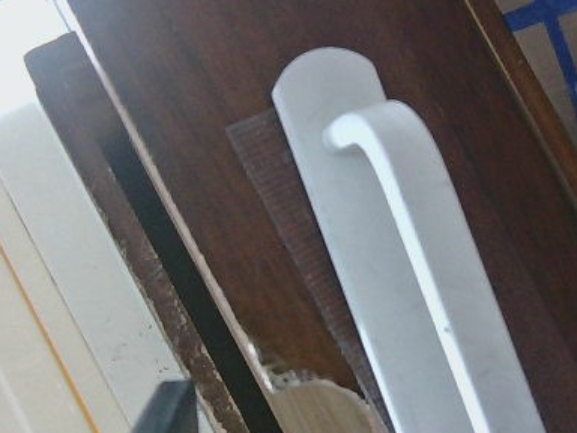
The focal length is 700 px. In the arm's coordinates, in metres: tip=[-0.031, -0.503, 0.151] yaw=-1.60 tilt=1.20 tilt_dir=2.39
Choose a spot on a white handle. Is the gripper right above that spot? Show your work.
White handle: at (477, 402)
Where the gripper would land: right of the picture
Gap right in the picture ≈ 0.013 m (as if seen from straight overhead; perspective puts the point's pixel left of the landing spot)
Gap up in the picture ≈ 0.005 m
Picture right, in the arm's axes = (cos(yaw), sin(yaw)) = (cos(-1.60), sin(-1.60)) = (-0.029, -1.000)
Picture up, in the arm's axes = (-sin(yaw), cos(yaw)) = (1.000, -0.029)
Move = gap right × picture right + gap up × picture up = 0.013 × (-0.029, -1.000) + 0.005 × (1.000, -0.029) = (0.005, -0.013) m
Target = tip + move = (-0.031, -0.503) + (0.005, -0.013) = (-0.026, -0.516) m
Distance to move = √(0.005² + (-0.013)²) = 0.014 m
Lined up (within 0.02 m)? 0.014 < 0.02, so yes
